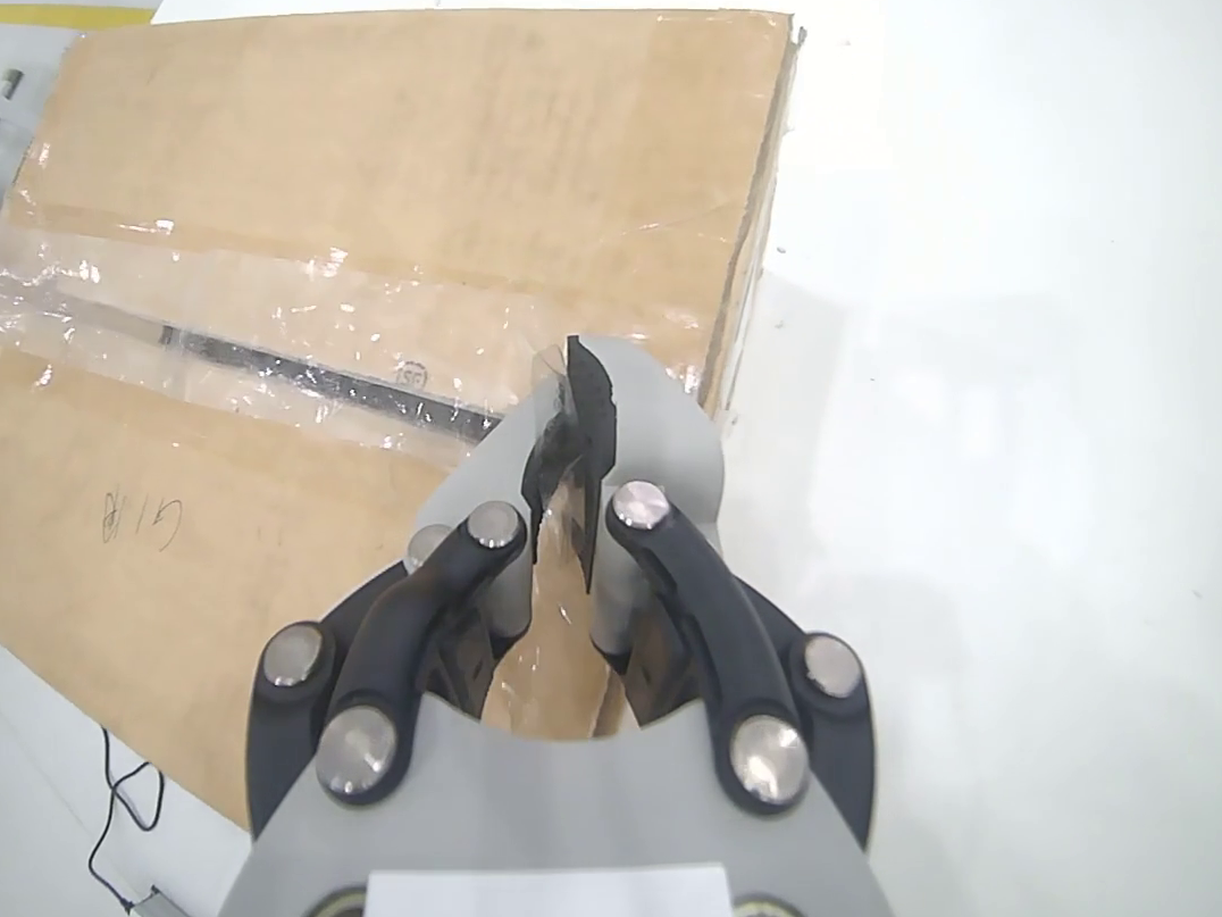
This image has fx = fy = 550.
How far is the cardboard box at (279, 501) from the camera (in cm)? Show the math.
Real size ≈ 24.9 cm
Edges: (166, 771), (485, 11)
Size in pixels = √((485 − 166)² + (771 − 11)²) = 824 px
Depth = focal length × real size / size in pixels = 550 × 24.9 / 824 = 16.6 cm
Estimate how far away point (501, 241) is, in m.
0.150
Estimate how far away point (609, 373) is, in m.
0.103
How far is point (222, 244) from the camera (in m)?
0.179
